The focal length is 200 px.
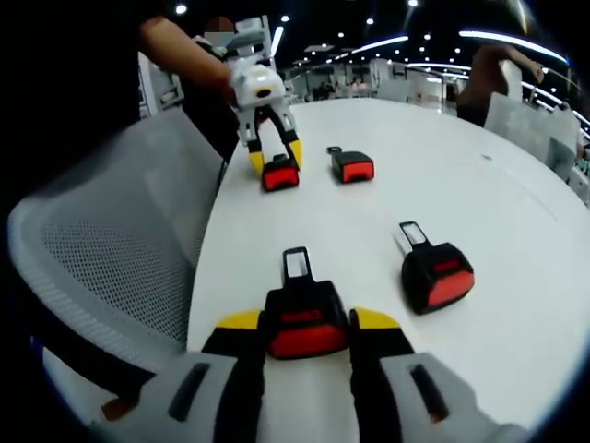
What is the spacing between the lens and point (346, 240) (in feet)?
0.60

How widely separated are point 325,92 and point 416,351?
6.55m

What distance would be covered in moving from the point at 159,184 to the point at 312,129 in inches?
18.96

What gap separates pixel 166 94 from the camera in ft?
5.01

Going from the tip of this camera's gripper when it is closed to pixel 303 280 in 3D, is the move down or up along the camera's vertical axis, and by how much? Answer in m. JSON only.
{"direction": "up", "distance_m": 0.024}

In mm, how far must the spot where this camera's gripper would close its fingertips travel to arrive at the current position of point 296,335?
30

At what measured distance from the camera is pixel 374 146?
373mm

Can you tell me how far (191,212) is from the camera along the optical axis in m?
0.26

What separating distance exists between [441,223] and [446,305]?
0.338 feet

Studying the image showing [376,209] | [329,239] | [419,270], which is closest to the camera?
[419,270]

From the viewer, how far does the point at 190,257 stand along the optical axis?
0.697 feet

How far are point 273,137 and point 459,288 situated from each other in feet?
1.91

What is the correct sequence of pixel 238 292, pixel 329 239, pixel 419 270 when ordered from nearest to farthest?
pixel 419 270 < pixel 238 292 < pixel 329 239

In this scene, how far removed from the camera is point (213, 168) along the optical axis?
0.37 meters

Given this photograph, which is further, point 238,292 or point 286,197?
point 286,197

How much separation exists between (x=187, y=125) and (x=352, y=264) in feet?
1.41

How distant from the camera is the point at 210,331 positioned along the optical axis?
126mm

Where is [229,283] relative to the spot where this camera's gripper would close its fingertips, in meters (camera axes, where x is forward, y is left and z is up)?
(0.037, 0.069, 0.010)

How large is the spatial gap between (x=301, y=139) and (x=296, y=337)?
478 millimetres

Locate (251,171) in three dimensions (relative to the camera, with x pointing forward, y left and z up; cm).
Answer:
(35.6, 9.7, 10.7)

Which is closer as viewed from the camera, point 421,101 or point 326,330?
point 326,330

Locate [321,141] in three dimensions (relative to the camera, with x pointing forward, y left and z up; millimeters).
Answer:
(440, -48, 206)

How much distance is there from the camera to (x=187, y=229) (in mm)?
232

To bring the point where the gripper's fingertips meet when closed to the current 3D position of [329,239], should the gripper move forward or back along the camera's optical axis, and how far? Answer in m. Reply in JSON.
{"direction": "forward", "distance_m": 0.061}

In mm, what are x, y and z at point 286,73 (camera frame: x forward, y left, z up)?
(4683, 471, 4778)

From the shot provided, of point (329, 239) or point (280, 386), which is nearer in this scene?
point (280, 386)

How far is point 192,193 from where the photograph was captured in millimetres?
278
